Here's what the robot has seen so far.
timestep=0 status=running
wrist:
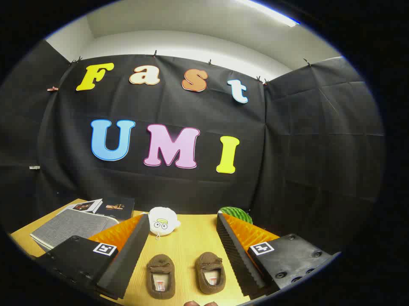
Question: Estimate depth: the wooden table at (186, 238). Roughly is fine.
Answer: approx. 52 cm

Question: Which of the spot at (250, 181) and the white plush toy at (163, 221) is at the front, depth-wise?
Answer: the white plush toy at (163, 221)

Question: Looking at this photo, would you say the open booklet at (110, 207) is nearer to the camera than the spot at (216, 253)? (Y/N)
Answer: N

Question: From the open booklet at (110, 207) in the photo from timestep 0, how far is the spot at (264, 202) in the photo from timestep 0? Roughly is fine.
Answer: approx. 110 cm

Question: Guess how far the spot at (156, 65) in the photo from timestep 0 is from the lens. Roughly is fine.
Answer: approx. 85 cm

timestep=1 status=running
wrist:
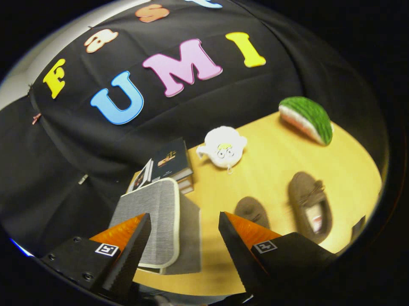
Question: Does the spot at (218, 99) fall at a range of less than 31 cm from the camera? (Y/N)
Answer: N

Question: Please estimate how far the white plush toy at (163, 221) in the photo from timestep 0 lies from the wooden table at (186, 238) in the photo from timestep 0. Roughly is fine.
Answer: approx. 15 cm

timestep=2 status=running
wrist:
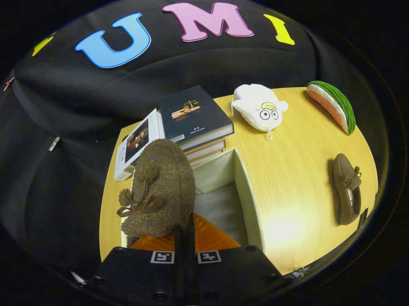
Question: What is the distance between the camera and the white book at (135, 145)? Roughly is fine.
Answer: approx. 43 cm

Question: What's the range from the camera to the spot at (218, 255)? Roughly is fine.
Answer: approx. 6 cm

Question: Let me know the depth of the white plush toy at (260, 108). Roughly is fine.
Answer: approx. 37 cm

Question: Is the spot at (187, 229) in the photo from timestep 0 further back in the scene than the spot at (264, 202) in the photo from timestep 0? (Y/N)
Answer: N

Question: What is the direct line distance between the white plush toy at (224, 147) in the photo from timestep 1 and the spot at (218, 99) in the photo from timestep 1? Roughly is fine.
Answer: approx. 41 cm

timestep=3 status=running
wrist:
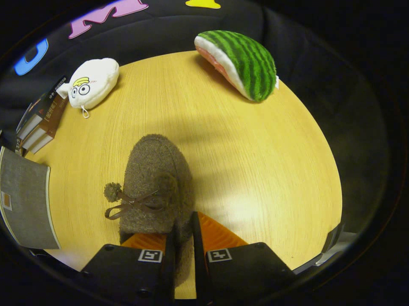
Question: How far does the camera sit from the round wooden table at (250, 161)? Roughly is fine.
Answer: approx. 20 cm

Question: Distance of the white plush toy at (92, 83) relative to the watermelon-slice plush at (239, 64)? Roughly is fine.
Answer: approx. 32 cm

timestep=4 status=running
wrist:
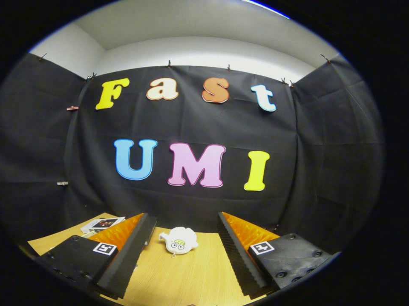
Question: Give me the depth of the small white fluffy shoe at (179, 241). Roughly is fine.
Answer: approx. 50 cm

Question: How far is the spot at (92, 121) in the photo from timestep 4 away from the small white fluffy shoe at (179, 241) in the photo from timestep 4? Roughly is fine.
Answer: approx. 117 cm

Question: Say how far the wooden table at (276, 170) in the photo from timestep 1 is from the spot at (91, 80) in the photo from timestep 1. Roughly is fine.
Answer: approx. 107 cm

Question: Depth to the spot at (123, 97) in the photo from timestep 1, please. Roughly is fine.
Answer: approx. 65 cm

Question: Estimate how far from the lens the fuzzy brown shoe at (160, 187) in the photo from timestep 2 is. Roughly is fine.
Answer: approx. 12 cm

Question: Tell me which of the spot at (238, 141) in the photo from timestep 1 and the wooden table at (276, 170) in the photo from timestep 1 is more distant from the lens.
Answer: the spot at (238, 141) in the photo from timestep 1

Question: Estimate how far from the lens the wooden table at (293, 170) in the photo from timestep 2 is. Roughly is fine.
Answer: approx. 34 cm

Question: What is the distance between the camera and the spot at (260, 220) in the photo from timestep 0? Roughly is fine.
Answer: approx. 99 cm

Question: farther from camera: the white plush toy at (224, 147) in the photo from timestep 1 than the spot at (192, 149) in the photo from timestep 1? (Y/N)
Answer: N

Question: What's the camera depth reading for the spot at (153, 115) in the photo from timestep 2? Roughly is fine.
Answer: approx. 44 cm

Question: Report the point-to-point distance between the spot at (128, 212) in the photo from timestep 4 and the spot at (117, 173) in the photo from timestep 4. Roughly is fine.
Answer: approx. 35 cm

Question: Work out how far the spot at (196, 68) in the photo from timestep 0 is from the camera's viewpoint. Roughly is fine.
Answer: approx. 96 cm

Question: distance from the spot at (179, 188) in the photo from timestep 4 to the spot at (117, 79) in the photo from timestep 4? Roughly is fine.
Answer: approx. 119 cm

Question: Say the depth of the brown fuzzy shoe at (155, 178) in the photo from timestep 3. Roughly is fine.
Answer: approx. 12 cm

